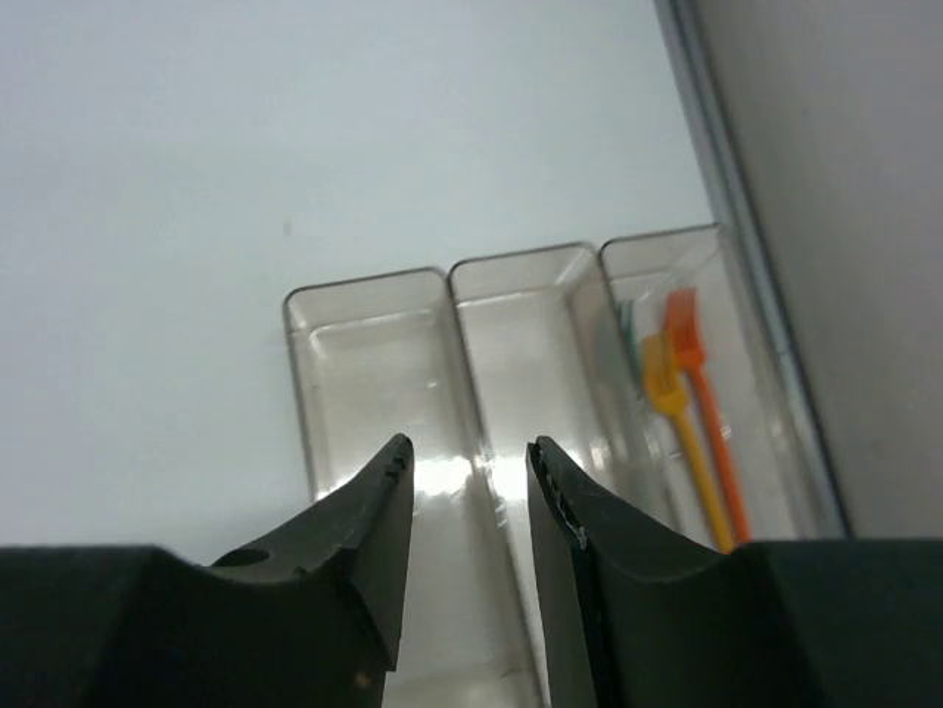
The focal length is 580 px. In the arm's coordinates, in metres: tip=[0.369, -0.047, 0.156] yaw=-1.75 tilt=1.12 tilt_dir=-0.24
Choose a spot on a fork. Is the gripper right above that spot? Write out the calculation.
Fork: at (659, 369)
Where the gripper would land: (438, 488)
Error right in the image ~ 0.128 m
Error up in the image ~ 0.066 m
Image right, in the arm's axes = (cos(yaw), sin(yaw)) = (cos(-1.75), sin(-1.75)) = (-0.178, -0.984)
Image up, in the arm's axes = (-sin(yaw), cos(yaw)) = (0.984, -0.178)
Move = error right * image right + error up * image up = 0.128 * (-0.178, -0.984) + 0.066 * (0.984, -0.178) = (0.042, -0.138) m
Target = tip + move = (0.369, -0.047) + (0.042, -0.138) = (0.411, -0.185) m
Distance to move = sqrt(0.042**2 + (-0.138)**2) = 0.144 m
Lined up (within 0.02 m)? 0.144 >= 0.02, so no
